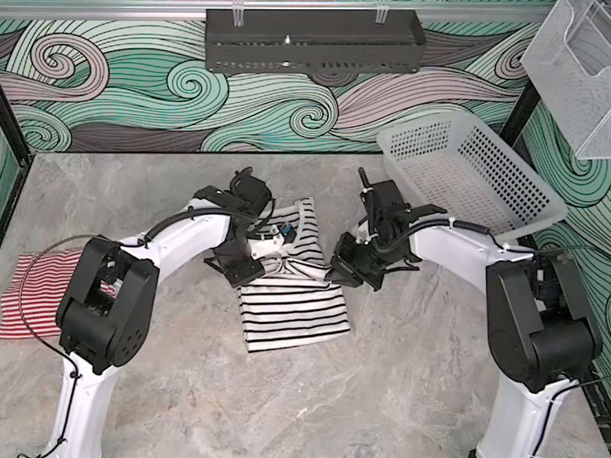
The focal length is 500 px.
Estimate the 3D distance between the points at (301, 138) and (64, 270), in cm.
63.5
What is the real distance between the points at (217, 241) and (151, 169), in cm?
54.3
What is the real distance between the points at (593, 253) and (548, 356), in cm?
57.8
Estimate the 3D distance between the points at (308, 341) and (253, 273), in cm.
17.2
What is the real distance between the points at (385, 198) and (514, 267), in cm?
29.5
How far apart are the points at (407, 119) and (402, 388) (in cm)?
63.1
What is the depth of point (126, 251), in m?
0.573
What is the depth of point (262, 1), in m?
0.973
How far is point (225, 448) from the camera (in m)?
0.808
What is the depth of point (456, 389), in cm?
87.1
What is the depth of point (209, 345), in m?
0.924
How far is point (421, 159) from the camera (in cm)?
121.2
